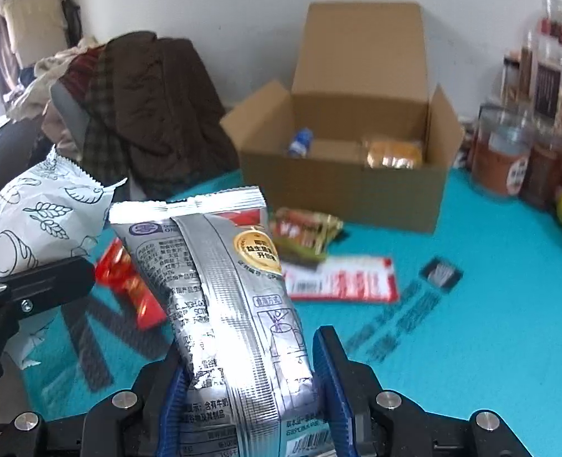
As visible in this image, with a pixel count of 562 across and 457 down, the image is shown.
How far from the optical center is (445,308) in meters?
0.284

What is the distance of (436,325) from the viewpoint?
0.271 meters

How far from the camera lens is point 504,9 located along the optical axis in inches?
15.99

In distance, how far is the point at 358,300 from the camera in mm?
297

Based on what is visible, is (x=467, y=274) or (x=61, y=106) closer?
(x=467, y=274)

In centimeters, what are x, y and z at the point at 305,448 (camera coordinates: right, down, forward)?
(0.9, 6.8, 9.0)

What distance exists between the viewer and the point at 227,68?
108.1 cm

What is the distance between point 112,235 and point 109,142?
50.3 centimetres

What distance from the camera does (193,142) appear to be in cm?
95.1

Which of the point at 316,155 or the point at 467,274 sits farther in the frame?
the point at 316,155

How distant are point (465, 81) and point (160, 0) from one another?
126.4cm

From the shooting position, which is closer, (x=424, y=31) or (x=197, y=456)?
(x=197, y=456)

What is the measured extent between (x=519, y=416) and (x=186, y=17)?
1.426 meters

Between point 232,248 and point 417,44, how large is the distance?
580mm

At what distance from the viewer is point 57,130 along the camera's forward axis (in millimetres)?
1385

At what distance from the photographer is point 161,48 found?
0.853 metres

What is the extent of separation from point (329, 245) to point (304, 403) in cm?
28.4

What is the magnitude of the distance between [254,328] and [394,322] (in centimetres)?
21.9

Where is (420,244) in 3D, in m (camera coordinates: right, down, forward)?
(0.155, 0.017, 0.357)

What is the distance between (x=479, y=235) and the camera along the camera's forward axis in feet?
1.184

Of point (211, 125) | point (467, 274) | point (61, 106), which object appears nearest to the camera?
point (467, 274)

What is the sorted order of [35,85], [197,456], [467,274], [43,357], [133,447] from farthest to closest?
[35,85] → [467,274] → [43,357] → [197,456] → [133,447]

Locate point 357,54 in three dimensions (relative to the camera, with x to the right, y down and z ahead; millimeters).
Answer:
(137, -306, 536)
